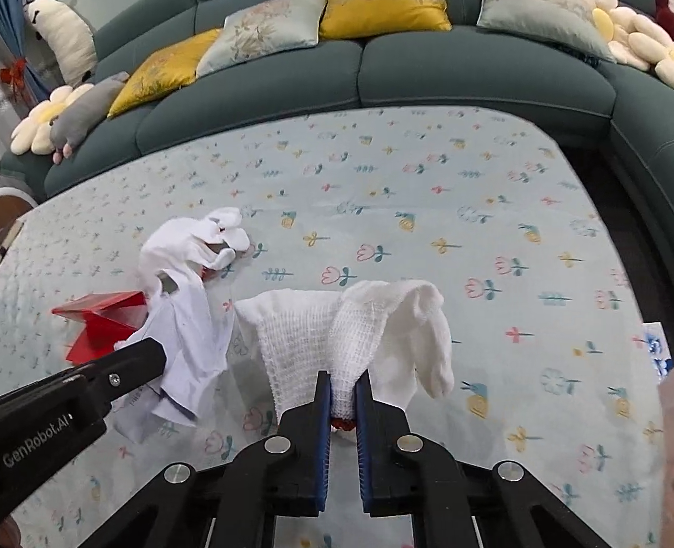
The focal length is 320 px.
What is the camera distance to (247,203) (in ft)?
0.965

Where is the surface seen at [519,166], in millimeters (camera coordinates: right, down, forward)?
(168, -105, 259)

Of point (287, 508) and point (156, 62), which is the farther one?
point (156, 62)

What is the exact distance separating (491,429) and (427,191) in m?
0.186

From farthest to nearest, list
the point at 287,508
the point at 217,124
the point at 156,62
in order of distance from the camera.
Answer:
1. the point at 156,62
2. the point at 217,124
3. the point at 287,508

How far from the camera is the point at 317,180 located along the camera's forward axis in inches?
11.51

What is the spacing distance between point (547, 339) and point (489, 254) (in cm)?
7.1

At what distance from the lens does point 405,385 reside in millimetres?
136

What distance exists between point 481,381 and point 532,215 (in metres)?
0.143

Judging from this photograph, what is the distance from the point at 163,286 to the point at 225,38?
0.998 metres

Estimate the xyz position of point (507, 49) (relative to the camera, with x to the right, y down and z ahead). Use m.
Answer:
(0.426, -0.587, 0.600)

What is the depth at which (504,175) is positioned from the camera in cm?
25.3

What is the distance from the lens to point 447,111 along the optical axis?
342mm

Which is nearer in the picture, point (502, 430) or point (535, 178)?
point (502, 430)

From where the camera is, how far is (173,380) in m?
0.143

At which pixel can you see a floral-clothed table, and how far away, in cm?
(499, 212), 22.8 cm

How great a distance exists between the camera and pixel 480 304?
0.186m

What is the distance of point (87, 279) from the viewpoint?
0.292 m

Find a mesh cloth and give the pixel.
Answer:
[343, 330]
